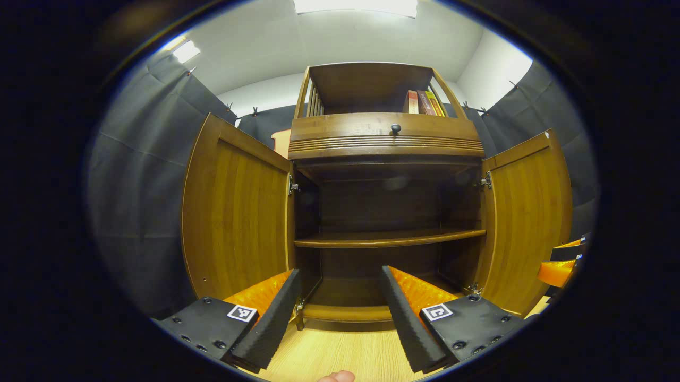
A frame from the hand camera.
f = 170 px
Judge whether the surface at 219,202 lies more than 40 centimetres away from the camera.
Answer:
nope
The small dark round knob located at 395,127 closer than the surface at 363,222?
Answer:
yep
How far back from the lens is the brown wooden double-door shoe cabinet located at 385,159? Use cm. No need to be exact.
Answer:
The brown wooden double-door shoe cabinet located at 385,159 sits about 42 centimetres away.
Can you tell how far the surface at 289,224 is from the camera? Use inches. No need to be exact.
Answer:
The depth is 16 inches.
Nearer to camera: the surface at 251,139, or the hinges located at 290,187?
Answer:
I'd say the surface at 251,139.
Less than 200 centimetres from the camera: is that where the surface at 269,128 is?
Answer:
yep
